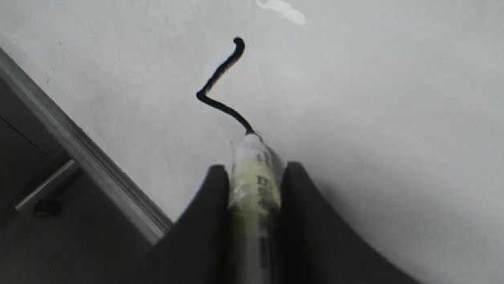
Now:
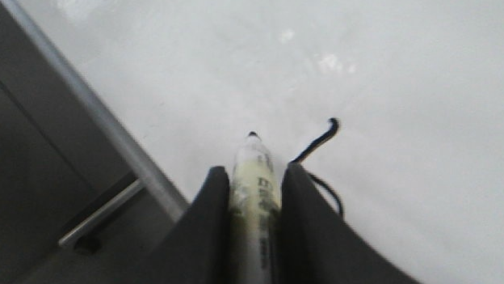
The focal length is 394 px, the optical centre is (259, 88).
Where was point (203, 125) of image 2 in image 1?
[106, 62]
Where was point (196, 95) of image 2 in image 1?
[95, 30]
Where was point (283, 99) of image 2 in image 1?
[184, 22]
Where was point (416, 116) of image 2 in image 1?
[318, 24]
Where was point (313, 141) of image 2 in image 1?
[219, 66]
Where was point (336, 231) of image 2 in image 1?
on the gripper
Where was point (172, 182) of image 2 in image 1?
[81, 129]
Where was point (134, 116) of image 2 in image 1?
[35, 61]
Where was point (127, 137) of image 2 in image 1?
[30, 86]
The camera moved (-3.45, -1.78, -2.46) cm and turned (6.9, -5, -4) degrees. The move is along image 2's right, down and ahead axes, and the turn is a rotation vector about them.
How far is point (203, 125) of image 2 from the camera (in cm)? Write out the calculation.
In image 1: (106, 62)
Lens distortion: small
Corrected for the turn = (106, 62) rotated by (-6.9, 5, 4) degrees = (145, 100)
Shift in x = 145 - 203 = -58 px
Pixels from centre = 145 - 259 = -114 px
Depth = (focal length × move right - pixels from centre × move ahead) / shift = (394 × (-3.45) - (-114) × (-2.46)) / (-58) = (-1359.3 - 280.44) / (-58) = -1639.74 / (-58) = 28.3 cm
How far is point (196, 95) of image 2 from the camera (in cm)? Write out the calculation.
In image 1: (95, 30)
Lens distortion: small
Corrected for the turn = (95, 30) rotated by (-6.9, 5, 4) degrees = (138, 69)
Shift in x = 138 - 196 = -58 px
Pixels from centre = 138 - 259 = -121 px
Depth = (focal length × move right - pixels from centre × move ahead) / shift = (394 × (-3.45) - (-121) × (-2.46)) / (-58) = (-1359.3 - 297.66) / (-58) = -1656.96 / (-58) = 28.6 cm
